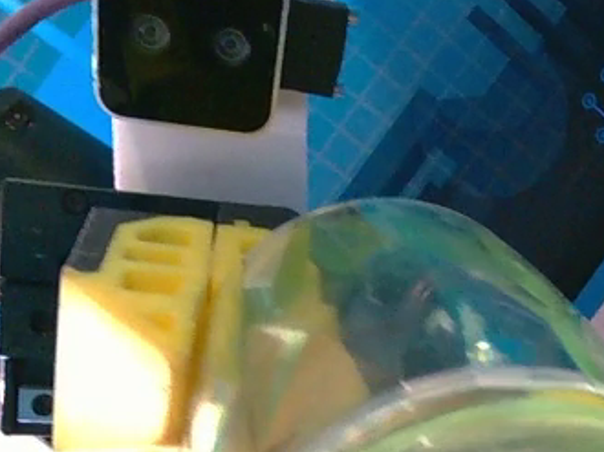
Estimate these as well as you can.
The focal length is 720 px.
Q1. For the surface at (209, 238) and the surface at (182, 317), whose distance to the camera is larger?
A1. surface at (209, 238)

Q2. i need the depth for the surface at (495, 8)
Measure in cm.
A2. 79.6

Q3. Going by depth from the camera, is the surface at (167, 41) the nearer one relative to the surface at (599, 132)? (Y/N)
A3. Y

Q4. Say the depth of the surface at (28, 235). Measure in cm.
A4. 18.0

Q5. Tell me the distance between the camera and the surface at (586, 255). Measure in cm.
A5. 82.9

